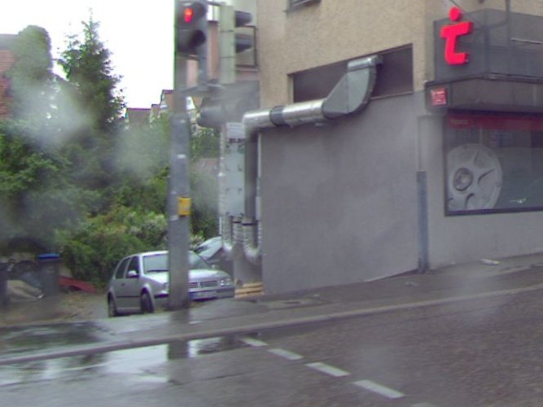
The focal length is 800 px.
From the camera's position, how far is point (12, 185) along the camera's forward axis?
23.0 m

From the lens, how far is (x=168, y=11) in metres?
8.31

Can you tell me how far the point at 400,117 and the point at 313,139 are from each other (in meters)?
2.65

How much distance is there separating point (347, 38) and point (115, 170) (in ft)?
81.2

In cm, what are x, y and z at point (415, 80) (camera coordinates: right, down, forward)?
(210, -170, 1139)

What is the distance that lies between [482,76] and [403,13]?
5.90ft

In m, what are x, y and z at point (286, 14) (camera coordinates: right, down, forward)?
(0.31, -3.35, 14.69)

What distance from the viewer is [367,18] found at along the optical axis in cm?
1246

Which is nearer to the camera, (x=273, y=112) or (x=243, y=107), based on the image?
(x=273, y=112)

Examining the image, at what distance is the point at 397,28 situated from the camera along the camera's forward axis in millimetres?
11776

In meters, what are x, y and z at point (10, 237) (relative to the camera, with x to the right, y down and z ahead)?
(-7.34, 0.87, 24.50)

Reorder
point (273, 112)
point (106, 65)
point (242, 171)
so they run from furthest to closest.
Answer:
point (106, 65), point (242, 171), point (273, 112)

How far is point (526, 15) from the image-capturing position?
10.7 metres

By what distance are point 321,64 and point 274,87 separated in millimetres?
1782

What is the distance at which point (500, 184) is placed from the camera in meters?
11.9

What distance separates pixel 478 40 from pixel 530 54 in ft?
3.00

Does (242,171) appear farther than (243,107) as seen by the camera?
Yes

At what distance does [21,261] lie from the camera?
23.4 m

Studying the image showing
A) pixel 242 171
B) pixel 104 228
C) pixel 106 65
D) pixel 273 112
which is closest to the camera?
pixel 273 112

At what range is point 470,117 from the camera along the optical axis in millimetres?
11723

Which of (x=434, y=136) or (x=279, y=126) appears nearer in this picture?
(x=434, y=136)

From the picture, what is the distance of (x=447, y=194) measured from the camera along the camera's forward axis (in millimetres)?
11540

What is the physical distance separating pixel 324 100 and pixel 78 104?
2518 cm
